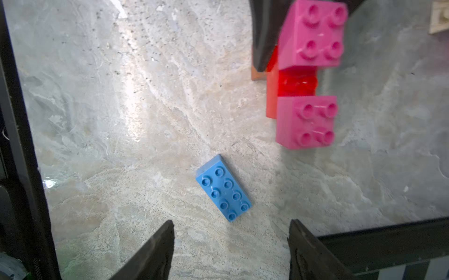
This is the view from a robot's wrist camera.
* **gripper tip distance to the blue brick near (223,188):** 0.068 meters
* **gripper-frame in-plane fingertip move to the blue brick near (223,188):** 0.006 meters to the left / 0.028 meters down
